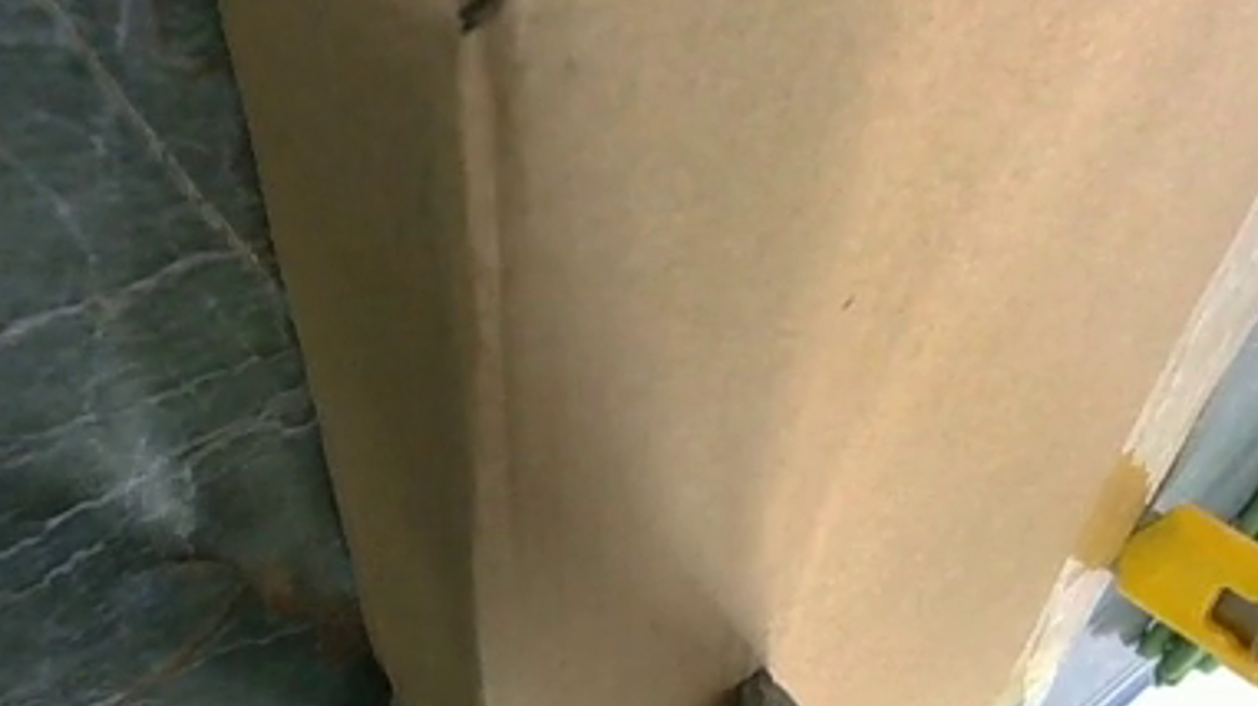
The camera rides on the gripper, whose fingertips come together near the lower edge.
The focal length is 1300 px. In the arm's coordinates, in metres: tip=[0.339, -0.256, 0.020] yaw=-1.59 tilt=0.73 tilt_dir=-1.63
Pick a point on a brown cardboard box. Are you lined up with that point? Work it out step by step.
Brown cardboard box: at (774, 133)
Going straight down, the gripper lands at: (564, 703)
Error right in the image ≈ 0.006 m
Error up in the image ≈ 0.080 m
Image right, in the arm's axes = (cos(yaw), sin(yaw)) = (cos(-1.59), sin(-1.59)) = (-0.019, -1.000)
Image up, in the arm's axes = (-sin(yaw), cos(yaw)) = (1.000, -0.019)
Move = error right · image right + error up · image up = 0.006 · (-0.019, -1.000) + 0.080 · (1.000, -0.019) = (0.080, -0.008) m
Target = tip + move = (0.339, -0.256) + (0.080, -0.008) = (0.419, -0.264) m
Distance to move = √(0.080² + (-0.008)²) = 0.080 m
Lined up (within 0.02 m)? 0.080 ≥ 0.02, so no
